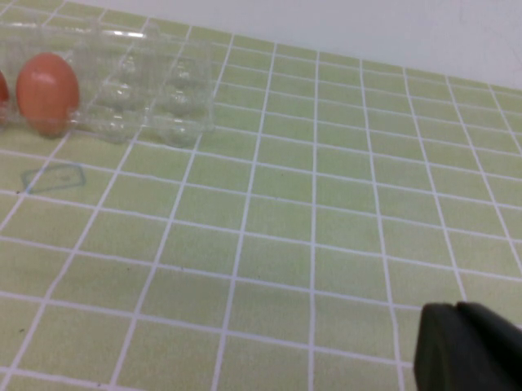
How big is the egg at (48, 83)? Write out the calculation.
Actual size ~ 6.1 cm
Edge pixels: (48, 53), (48, 135)
Apparent size = 135 - 53 = 82 px
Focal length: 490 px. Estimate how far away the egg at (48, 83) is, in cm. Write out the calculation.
Distance = focal length * actual size / apparent size = 490 * 6.1 / 82 = 36.5 cm
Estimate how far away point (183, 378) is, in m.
0.249
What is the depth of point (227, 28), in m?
0.557
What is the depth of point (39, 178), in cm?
33.7
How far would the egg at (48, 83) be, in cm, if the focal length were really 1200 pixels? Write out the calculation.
Distance = focal length * actual size / apparent size = 1200 * 6.1 / 82 = 89.3 cm
